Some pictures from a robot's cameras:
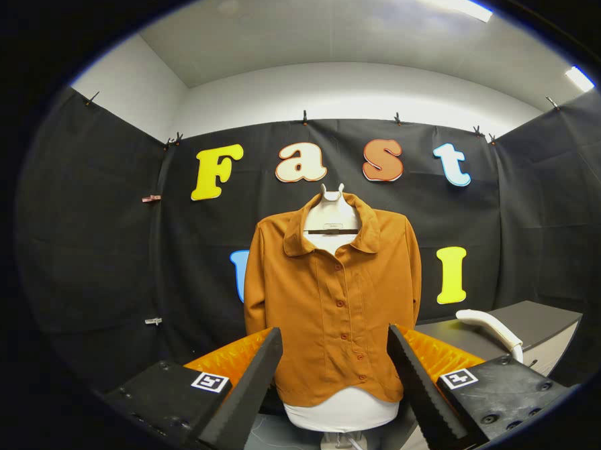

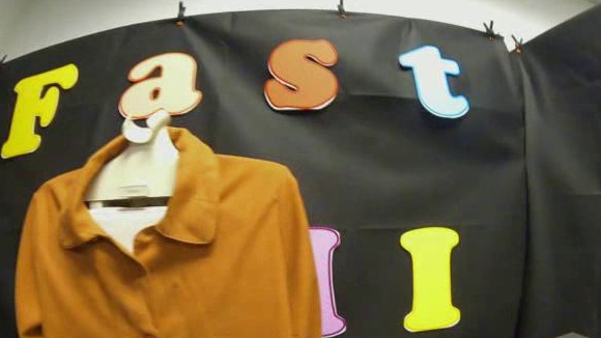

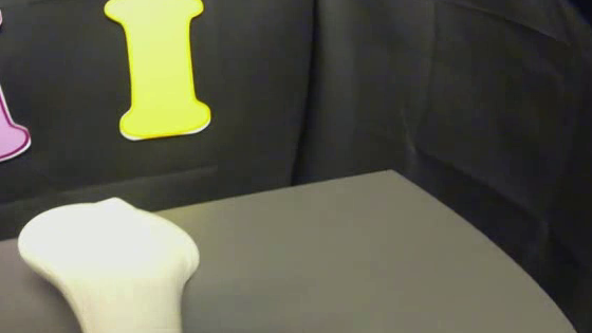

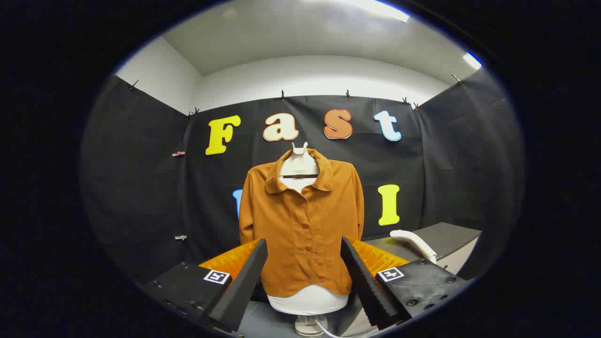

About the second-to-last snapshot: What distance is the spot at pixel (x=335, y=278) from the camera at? Around 234mm.
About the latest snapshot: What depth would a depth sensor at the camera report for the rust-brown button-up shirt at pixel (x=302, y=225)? Around 485mm.
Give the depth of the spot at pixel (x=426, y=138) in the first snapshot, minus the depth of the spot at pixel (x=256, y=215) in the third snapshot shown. 680mm.
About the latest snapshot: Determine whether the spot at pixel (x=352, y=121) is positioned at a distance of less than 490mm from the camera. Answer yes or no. No.
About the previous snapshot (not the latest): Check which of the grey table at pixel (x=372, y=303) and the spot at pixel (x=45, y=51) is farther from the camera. The spot at pixel (x=45, y=51).
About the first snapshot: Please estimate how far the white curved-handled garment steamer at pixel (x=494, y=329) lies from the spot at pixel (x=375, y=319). Around 320mm.
